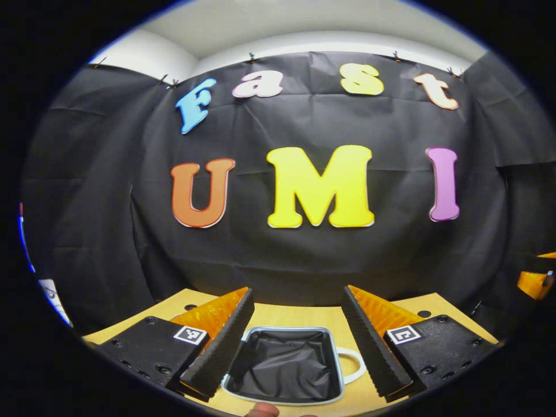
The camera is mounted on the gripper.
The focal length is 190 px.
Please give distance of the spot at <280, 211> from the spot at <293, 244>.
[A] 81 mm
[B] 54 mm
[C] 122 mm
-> C
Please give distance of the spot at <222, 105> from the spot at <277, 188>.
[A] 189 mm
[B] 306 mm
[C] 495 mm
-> C
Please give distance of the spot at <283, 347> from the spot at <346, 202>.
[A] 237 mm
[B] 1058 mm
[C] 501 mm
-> C
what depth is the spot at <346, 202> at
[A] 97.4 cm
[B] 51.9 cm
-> B
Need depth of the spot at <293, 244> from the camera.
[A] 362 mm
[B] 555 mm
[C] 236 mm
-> B
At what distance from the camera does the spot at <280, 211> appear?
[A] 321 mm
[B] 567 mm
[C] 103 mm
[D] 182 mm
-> B
